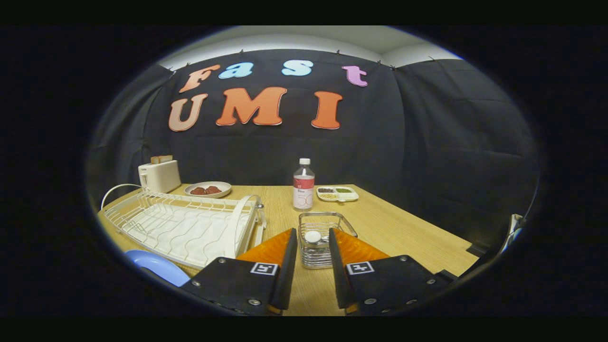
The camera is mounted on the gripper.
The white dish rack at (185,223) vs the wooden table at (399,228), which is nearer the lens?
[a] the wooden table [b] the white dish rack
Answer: b
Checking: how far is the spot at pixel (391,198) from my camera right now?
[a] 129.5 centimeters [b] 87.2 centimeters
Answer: b
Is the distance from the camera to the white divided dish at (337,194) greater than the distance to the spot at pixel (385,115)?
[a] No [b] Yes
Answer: a
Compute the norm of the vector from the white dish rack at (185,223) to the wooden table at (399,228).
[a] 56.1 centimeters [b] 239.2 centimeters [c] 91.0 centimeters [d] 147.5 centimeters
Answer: a
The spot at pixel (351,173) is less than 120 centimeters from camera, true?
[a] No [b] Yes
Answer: b
